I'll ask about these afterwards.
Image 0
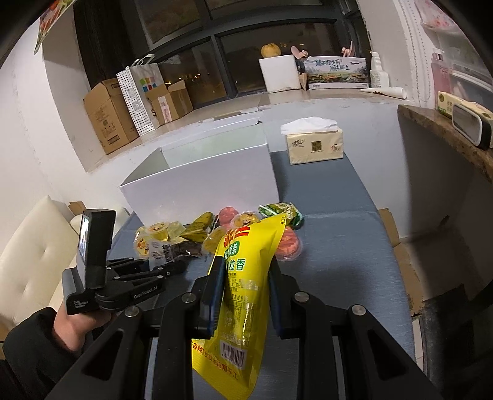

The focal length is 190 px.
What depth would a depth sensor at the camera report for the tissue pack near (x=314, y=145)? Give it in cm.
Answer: Approximately 38.6 cm.
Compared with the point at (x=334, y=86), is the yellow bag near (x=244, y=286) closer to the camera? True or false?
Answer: True.
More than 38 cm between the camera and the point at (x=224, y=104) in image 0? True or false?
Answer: True.
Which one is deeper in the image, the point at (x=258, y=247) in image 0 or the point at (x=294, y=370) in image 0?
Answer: The point at (x=294, y=370) in image 0.
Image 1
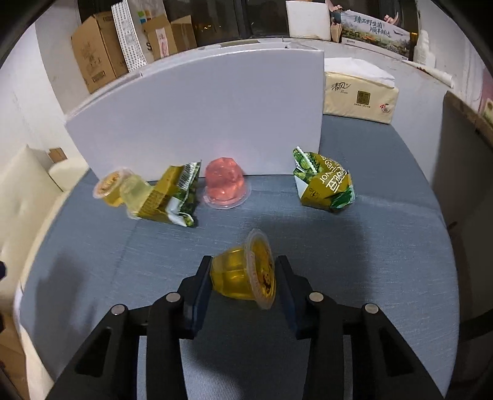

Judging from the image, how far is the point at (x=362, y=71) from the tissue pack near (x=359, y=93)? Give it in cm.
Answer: Approximately 4.1 cm.
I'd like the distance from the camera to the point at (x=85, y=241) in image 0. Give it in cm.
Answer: Approximately 13.3 cm.
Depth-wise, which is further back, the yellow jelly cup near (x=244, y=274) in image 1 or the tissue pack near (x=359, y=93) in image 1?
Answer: The tissue pack.
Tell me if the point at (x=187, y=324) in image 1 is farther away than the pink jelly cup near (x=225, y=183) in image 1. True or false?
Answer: False.
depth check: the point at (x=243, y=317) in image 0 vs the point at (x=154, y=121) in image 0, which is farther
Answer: The point at (x=154, y=121) in image 0.
